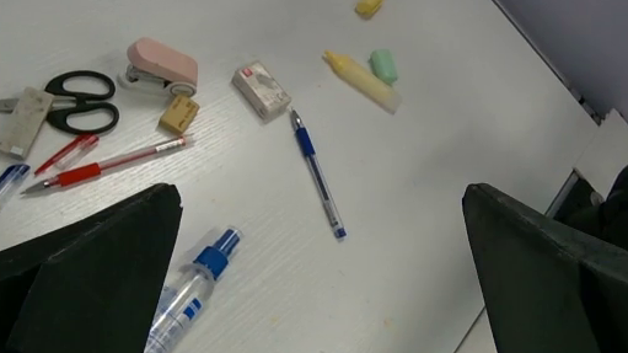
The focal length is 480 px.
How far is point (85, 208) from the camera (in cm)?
35.9
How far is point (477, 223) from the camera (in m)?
0.140
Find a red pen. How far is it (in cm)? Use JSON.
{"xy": [96, 169], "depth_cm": 36.8}
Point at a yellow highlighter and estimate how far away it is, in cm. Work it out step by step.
Location: (344, 65)
Edges: (325, 52), (397, 106)
Apparent span = sqrt((397 - 325)^2 + (106 - 52)^2) = 90 px
True span: about 10.3 cm
Distance = focal length * true span / apparent span = 480 * 10.3 / 90 = 54.9 cm
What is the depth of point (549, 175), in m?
0.638
